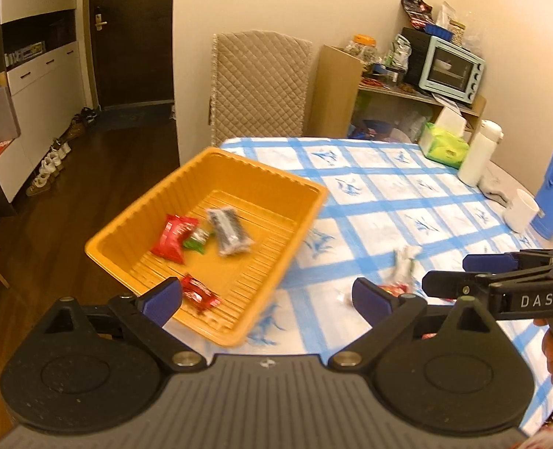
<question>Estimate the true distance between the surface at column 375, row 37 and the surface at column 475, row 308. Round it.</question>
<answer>156 cm</answer>
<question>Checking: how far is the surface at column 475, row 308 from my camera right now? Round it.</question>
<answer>7 cm</answer>
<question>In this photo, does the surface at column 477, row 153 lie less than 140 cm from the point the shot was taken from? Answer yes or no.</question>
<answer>Yes</answer>
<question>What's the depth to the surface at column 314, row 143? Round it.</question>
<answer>64 cm</answer>
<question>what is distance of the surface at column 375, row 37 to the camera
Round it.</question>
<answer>114 cm</answer>
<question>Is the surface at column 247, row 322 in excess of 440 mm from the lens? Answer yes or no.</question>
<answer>No</answer>
